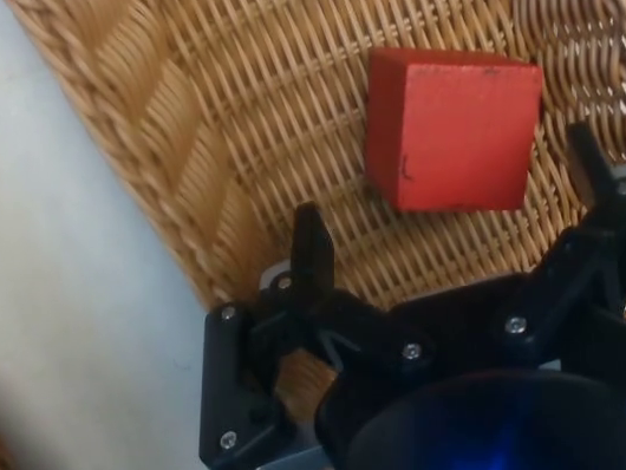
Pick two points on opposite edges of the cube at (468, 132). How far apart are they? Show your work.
Actual size: about 6.7 cm
Edge pixels: (366, 127), (534, 136)
Size in pixels = sqrt((534 - 366)^2 + (136 - 127)^2) = 168 px
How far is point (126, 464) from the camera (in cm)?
35.6
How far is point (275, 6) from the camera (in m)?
0.270
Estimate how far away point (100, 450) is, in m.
0.349
